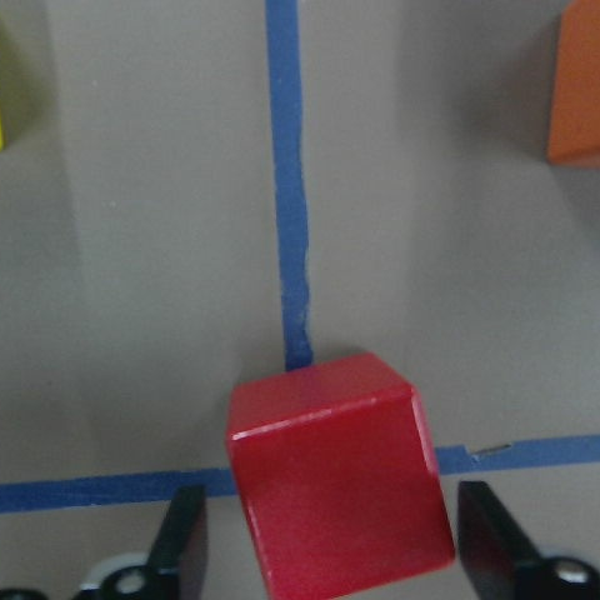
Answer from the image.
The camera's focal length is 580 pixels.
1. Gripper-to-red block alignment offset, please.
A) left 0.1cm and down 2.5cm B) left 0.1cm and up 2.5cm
B)
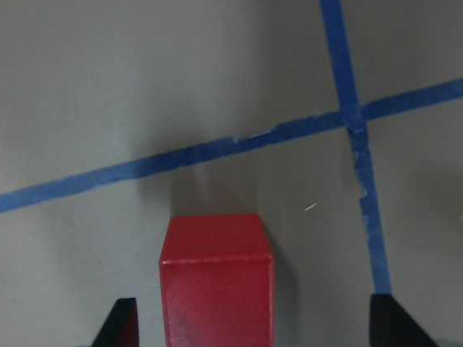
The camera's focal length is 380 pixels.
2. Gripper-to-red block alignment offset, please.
Left 1.5cm and up 1.7cm.
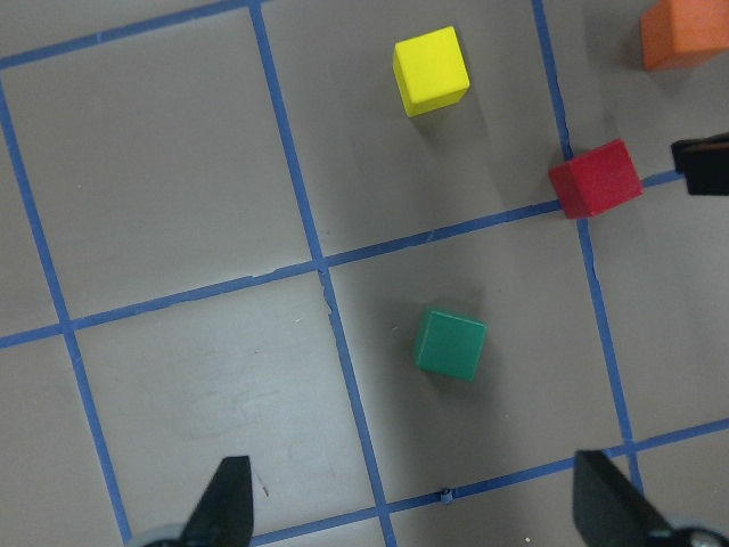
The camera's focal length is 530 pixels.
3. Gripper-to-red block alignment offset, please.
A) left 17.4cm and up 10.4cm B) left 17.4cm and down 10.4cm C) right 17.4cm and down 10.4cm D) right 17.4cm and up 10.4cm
D)
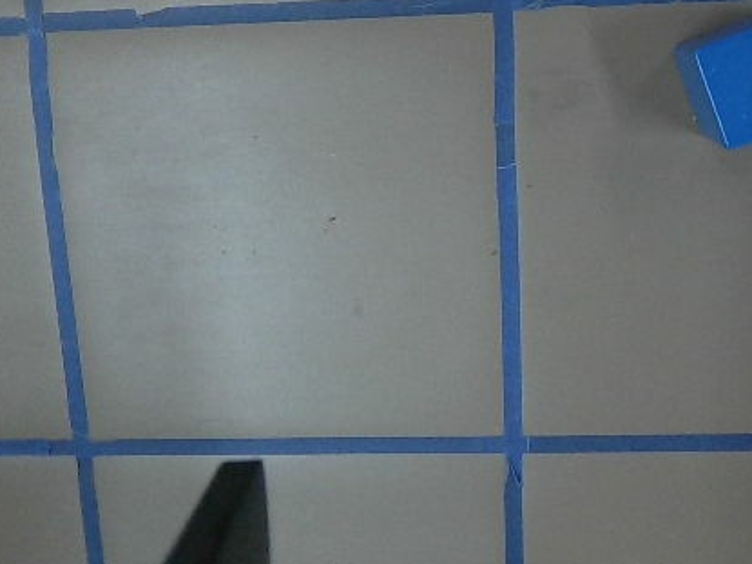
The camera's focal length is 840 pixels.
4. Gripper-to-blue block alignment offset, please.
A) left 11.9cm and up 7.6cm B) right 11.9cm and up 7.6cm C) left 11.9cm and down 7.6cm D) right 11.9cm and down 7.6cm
B)
